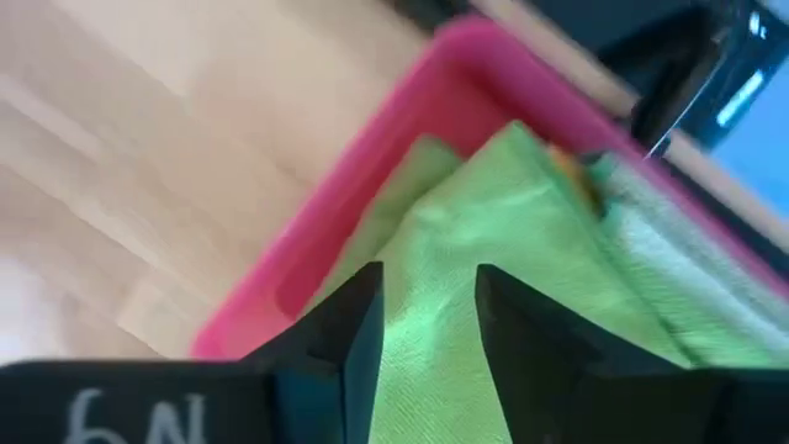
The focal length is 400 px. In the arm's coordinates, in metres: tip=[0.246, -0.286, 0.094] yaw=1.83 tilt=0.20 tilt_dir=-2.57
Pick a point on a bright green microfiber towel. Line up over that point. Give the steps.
Bright green microfiber towel: pixel (494, 247)
Spot straight below the gripper: (427, 244)
Offset right in the picture: about 0.028 m
Offset up in the picture: about -0.001 m
Picture right, in the arm's axes = (cos(yaw), sin(yaw)) = (cos(1.83), sin(1.83)) = (-0.256, 0.967)
Picture up, in the arm's axes = (-sin(yaw), cos(yaw)) = (-0.967, -0.256)
Move = offset right * picture right + offset up * picture up = 0.028 * (-0.256, 0.967) + (-0.001) * (-0.967, -0.256) = (-0.006, 0.027) m
Goal = tip + move = (0.246, -0.286) + (-0.006, 0.027) = (0.240, -0.259) m
Length of the move = sqrt((-0.006)^2 + 0.027^2) = 0.028 m
Lined up before the move (within 0.02 m)? 0.028 >= 0.02, so no
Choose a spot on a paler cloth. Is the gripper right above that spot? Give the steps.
Paler cloth: pixel (667, 267)
Spot straight below the gripper: (427, 244)
Offset right in the picture: about 0.088 m
Offset up in the picture: about -0.005 m
Picture right, in the arm's axes = (cos(yaw), sin(yaw)) = (cos(1.83), sin(1.83)) = (-0.256, 0.967)
Picture up, in the arm's axes = (-sin(yaw), cos(yaw)) = (-0.967, -0.256)
Move = offset right * picture right + offset up * picture up = 0.088 * (-0.256, 0.967) + (-0.005) * (-0.967, -0.256) = (-0.018, 0.086) m
Goal = tip + move = (0.246, -0.286) + (-0.018, 0.086) = (0.228, -0.200) m
Length of the move = sqrt((-0.018)^2 + 0.086^2) = 0.088 m
Lined up (within 0.02 m)? 0.088 >= 0.02, so no
